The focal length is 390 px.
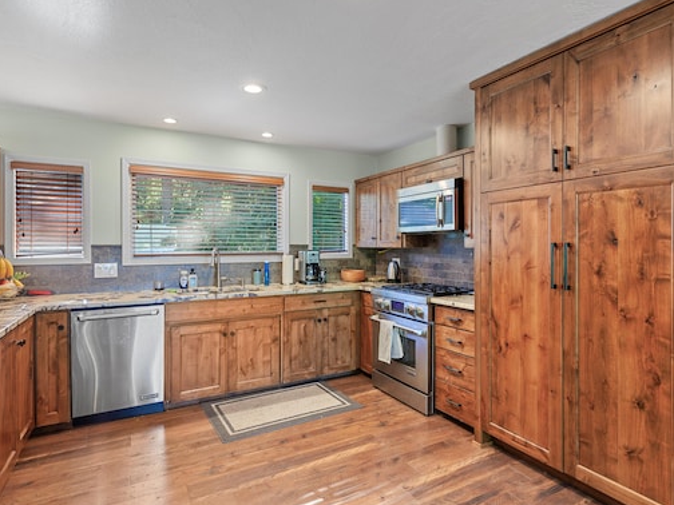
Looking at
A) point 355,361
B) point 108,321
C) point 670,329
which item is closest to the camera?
point 670,329

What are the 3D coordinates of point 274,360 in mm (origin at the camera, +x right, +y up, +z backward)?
(-583, -1010, -3603)

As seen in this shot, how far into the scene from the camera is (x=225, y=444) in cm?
262

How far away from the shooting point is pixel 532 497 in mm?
2067

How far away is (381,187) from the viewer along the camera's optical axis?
14.1 feet

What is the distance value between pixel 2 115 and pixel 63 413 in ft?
7.90

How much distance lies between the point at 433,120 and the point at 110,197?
3011 mm

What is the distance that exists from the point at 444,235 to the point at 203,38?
9.09ft

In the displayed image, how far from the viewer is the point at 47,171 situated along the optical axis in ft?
10.8

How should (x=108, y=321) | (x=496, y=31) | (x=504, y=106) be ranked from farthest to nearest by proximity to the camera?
(x=108, y=321), (x=504, y=106), (x=496, y=31)

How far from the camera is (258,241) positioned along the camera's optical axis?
4.24 metres

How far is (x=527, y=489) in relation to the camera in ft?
7.01

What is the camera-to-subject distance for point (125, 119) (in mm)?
3411

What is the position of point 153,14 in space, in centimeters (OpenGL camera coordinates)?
(-90, 116, -190)

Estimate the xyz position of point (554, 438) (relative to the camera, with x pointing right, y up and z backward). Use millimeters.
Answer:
(1227, -1055, -2165)

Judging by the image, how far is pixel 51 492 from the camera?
2.08 m

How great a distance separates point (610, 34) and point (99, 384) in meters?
3.89

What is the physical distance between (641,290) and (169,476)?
270cm

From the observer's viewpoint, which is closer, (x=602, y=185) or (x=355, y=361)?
(x=602, y=185)

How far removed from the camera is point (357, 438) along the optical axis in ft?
8.85

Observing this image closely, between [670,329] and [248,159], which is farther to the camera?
[248,159]

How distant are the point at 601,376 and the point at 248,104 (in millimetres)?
2965

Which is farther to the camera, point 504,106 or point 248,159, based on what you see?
point 248,159
